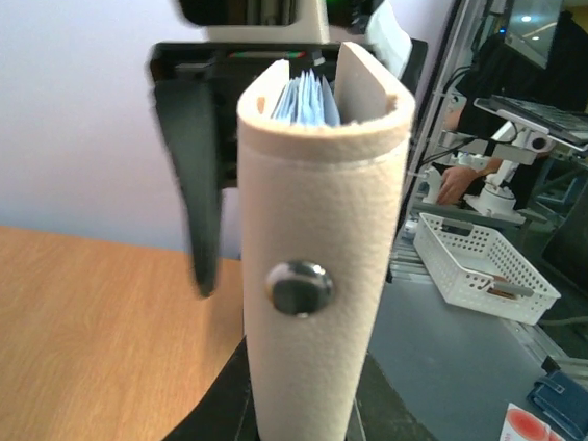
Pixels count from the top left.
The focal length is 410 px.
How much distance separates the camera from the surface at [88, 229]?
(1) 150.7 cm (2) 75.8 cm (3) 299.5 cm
(2)
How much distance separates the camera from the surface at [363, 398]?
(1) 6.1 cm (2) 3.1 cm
(1)
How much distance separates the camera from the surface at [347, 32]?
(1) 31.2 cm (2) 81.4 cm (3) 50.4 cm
(1)
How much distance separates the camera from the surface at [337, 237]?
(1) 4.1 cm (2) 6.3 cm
(1)
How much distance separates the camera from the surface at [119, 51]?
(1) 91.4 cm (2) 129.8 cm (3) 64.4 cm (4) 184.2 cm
(3)
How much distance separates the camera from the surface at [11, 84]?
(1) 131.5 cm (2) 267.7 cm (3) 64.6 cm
(3)
